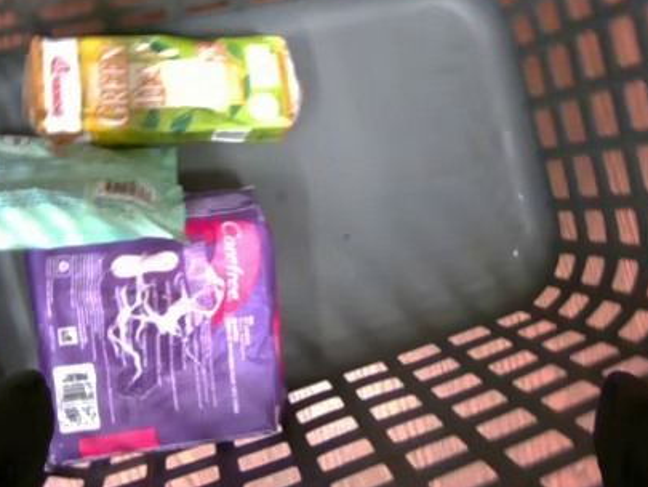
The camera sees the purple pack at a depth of 25.1cm.
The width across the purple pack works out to 11.4cm.
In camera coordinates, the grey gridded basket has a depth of 36.1cm.
